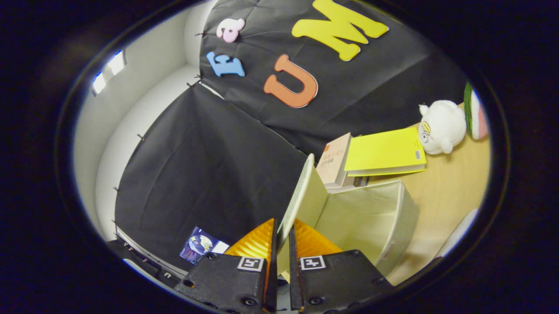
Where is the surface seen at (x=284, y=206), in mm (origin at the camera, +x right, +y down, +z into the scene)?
(6, 348, 881)

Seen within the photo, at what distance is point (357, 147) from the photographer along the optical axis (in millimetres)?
454

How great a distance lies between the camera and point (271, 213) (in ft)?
2.80

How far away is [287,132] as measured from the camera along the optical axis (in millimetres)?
898

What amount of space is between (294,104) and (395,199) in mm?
698

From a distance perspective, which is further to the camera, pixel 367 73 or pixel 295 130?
pixel 295 130

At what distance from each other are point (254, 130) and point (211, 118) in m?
0.34

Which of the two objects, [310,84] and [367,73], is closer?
[367,73]

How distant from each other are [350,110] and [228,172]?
799mm

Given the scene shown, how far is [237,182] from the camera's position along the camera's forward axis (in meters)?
0.84

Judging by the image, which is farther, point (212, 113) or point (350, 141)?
point (212, 113)

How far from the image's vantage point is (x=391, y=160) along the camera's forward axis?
1.043ft

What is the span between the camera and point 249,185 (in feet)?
2.81

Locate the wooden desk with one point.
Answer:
(445, 196)

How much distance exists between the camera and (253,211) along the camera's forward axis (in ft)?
2.73

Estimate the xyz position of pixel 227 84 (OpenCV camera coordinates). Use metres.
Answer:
(-0.401, -0.621, 0.800)

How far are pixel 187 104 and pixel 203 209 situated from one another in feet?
2.92

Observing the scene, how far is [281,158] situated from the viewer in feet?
3.08
